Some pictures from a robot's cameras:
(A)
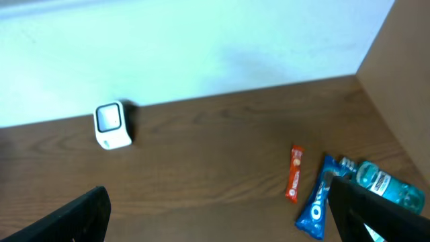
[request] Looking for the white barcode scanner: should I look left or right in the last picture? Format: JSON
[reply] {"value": "left"}
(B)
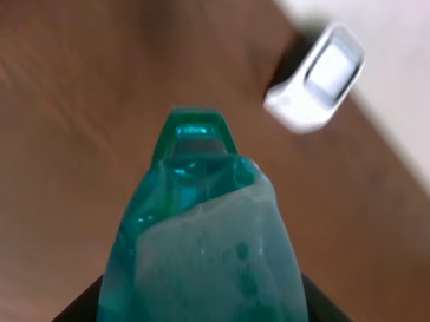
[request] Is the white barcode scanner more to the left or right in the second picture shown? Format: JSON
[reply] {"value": "right"}
